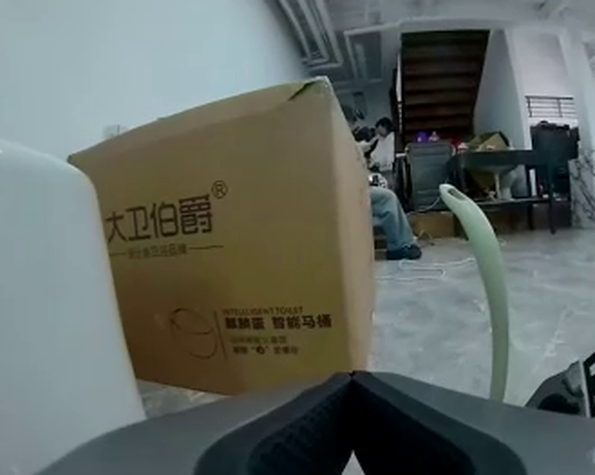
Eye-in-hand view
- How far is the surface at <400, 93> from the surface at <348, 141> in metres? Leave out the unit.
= 4.053
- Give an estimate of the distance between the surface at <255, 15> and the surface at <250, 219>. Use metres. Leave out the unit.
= 2.329
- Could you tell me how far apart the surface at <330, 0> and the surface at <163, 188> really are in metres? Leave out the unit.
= 3.291
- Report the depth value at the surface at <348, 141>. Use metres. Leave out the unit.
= 0.548
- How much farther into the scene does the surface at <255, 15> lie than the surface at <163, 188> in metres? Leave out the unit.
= 1.374
